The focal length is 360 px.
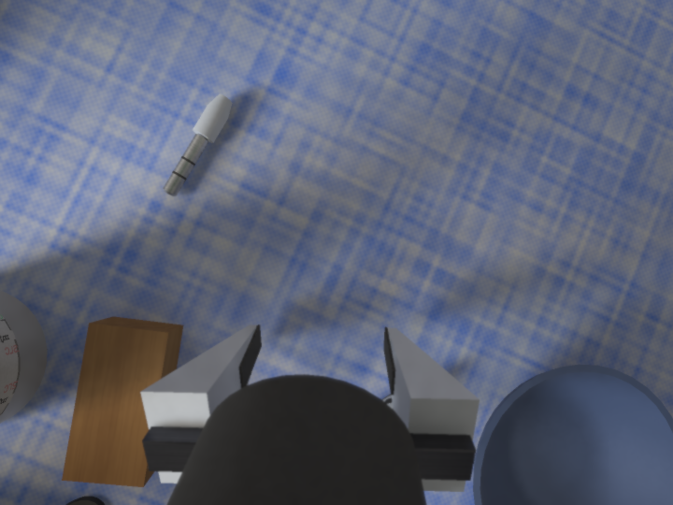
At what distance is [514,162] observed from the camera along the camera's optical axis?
7.04 inches

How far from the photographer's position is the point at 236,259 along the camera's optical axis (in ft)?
0.541

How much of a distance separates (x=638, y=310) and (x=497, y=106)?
0.126 meters

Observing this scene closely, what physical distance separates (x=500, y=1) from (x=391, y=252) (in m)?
0.140

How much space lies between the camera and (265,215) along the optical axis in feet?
0.547

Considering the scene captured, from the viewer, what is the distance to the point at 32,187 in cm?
15.8

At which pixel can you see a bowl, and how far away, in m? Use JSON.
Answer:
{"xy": [577, 442], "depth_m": 0.172}

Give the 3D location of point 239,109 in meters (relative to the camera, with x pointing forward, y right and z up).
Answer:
(0.167, -0.045, 0.067)

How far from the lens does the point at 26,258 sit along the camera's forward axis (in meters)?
0.157

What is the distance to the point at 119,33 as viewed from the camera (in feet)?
0.537

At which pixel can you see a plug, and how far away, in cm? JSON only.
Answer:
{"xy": [200, 141], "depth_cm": 15.8}

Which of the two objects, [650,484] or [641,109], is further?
[641,109]

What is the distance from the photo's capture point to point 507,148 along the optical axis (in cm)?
17.9

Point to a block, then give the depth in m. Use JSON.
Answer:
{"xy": [117, 399], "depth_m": 0.141}

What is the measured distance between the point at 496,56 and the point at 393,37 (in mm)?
54

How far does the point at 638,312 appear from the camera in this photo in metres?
0.182

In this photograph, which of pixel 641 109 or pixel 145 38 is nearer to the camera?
pixel 145 38

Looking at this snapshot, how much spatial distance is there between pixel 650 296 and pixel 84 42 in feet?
0.983

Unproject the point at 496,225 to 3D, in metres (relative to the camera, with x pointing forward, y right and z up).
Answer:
(0.177, 0.079, 0.013)
